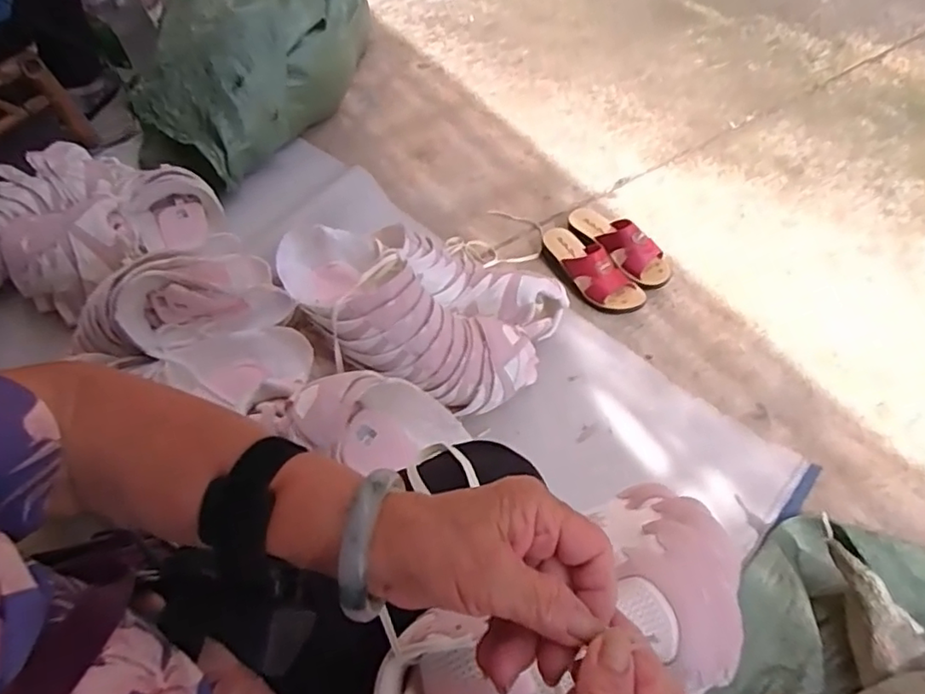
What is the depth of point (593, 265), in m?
1.067
